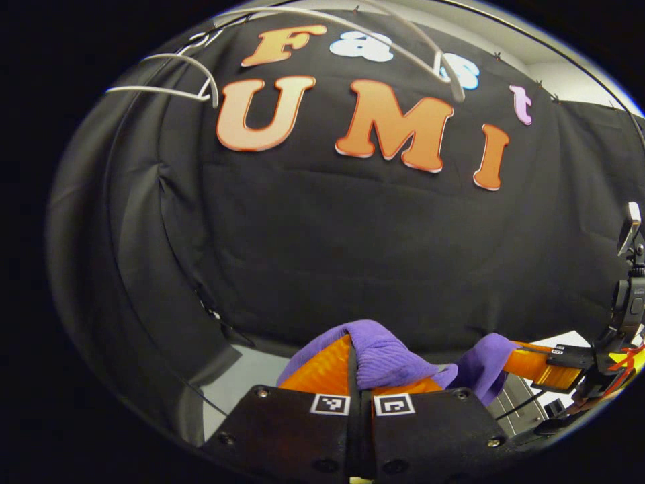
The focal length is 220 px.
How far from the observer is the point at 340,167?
1.909 feet

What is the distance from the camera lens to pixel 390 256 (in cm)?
66.7

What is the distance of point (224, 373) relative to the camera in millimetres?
694

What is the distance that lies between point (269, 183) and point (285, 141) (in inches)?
5.96

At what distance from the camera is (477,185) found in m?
0.548

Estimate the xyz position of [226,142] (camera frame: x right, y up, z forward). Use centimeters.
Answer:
(-32.2, 35.2, 57.3)

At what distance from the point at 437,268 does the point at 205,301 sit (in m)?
0.928

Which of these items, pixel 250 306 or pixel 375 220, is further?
pixel 250 306

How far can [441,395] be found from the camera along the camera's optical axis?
0.178 feet

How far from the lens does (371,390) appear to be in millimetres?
73

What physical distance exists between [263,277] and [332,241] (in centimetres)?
29.1

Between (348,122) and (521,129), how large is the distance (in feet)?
2.159

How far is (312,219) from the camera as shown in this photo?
0.643 m

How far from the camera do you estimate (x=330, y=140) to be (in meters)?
0.554

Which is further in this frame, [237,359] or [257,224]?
[237,359]

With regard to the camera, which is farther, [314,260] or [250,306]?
[250,306]

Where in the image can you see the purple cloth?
[385,360]

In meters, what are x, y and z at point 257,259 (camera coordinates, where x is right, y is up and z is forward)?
(-0.224, -0.065, 0.713)
